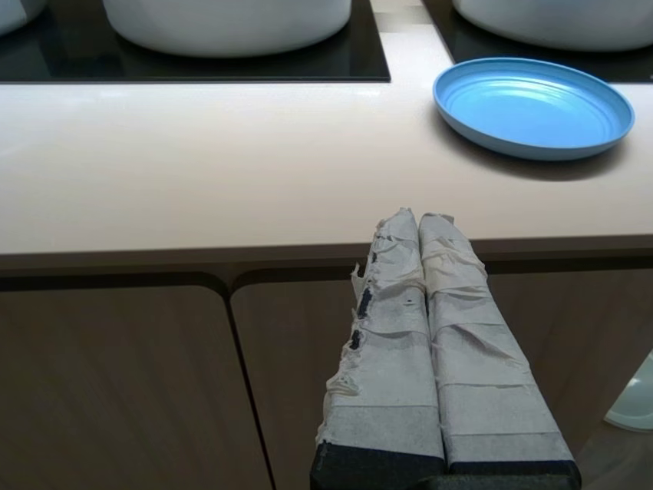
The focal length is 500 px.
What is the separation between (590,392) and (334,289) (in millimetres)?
327

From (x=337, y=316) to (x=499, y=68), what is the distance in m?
0.343

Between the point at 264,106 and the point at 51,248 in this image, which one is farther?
the point at 264,106

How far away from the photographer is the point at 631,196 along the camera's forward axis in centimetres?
40.1

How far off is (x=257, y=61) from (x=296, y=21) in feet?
0.224

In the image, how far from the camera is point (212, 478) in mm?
612

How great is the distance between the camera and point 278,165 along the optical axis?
449 millimetres

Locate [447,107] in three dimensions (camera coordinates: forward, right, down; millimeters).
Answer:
(501, 124, -139)

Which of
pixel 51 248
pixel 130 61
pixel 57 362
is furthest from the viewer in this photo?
pixel 130 61

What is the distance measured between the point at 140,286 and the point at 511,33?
1.789ft

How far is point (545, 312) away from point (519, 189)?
11.0cm

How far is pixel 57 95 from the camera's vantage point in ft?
1.830

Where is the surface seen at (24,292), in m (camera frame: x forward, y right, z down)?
(0.400, -0.226, 0.036)

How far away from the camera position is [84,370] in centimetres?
46.1

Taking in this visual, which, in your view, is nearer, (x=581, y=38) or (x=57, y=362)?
(x=57, y=362)

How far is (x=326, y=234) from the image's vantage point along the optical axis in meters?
0.376

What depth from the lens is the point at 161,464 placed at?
0.581m

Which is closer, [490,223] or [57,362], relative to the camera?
[490,223]

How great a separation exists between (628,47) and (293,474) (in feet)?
2.231

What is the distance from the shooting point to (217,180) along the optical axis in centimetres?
43.5

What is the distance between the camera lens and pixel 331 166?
1.464 ft

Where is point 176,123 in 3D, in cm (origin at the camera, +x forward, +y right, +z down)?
(50.9, -14.5, -11.9)

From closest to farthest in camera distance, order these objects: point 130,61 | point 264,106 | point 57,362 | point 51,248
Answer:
point 51,248 < point 57,362 < point 264,106 < point 130,61
